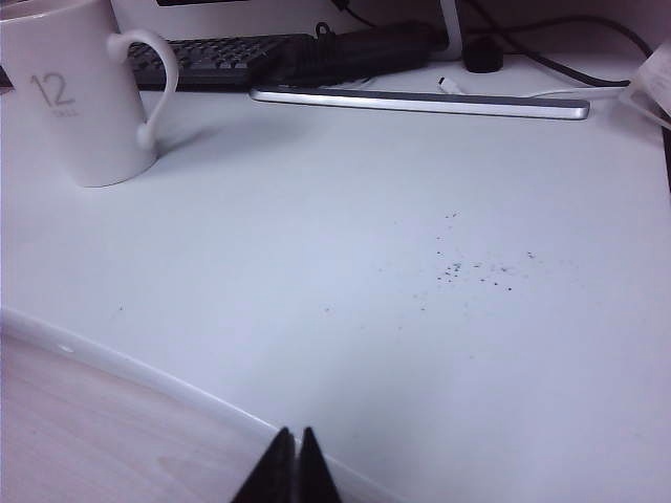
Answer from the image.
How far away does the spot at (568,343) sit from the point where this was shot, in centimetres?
20.2 cm
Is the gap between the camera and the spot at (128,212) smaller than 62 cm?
yes
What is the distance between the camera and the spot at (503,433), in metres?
0.174 m
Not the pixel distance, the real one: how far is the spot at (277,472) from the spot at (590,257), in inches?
8.4 in
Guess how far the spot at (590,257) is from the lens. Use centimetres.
24.2 cm
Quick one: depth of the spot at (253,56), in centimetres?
51.0 cm
